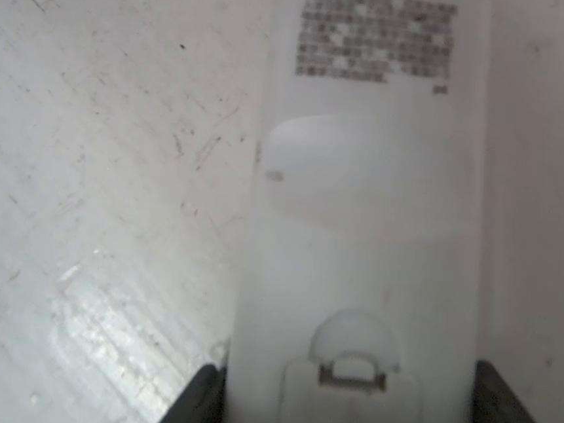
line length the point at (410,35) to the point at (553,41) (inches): 1.7
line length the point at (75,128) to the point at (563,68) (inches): 4.6
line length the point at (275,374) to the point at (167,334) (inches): 1.2
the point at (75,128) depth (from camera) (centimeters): 10.8
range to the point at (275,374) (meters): 0.087
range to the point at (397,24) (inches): 3.2
